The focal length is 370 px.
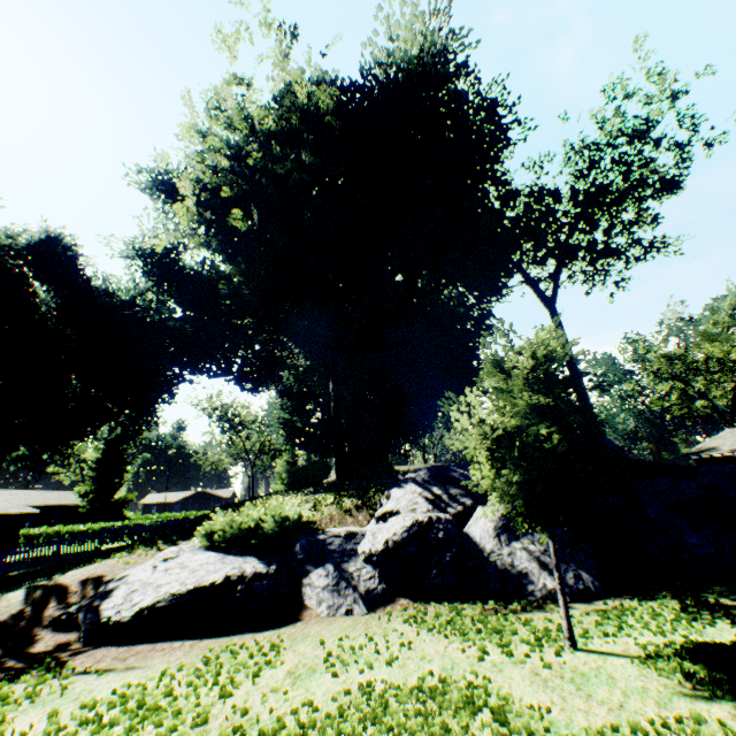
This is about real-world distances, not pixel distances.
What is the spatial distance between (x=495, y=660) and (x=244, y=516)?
6.56 metres

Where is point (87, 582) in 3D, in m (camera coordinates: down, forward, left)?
(5.06, 8.68, 6.60)

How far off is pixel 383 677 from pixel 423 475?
6.59 m

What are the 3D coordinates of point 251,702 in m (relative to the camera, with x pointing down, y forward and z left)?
(4.06, 4.48, 1.42)

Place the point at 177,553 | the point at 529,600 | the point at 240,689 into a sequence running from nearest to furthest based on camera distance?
1. the point at 240,689
2. the point at 529,600
3. the point at 177,553

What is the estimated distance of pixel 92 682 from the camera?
5.26 m

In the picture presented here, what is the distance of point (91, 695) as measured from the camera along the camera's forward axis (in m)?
4.90

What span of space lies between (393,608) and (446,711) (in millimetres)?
3982

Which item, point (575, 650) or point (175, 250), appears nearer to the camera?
point (575, 650)

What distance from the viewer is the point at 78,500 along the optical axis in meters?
57.0

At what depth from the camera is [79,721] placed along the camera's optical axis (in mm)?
4211

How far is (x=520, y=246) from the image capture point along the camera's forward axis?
24.8 meters

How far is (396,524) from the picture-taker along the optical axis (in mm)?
9352

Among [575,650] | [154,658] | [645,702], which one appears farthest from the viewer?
[154,658]

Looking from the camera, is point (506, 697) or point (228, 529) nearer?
point (506, 697)

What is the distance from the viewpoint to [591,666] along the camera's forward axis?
4.79 metres

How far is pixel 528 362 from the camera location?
6.40m

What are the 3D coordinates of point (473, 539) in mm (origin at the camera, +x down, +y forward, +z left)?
(4081, 8734, -2497)

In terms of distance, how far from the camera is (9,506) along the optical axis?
123 feet

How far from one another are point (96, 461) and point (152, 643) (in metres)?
65.3

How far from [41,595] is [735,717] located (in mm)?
12114

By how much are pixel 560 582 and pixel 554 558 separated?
33cm
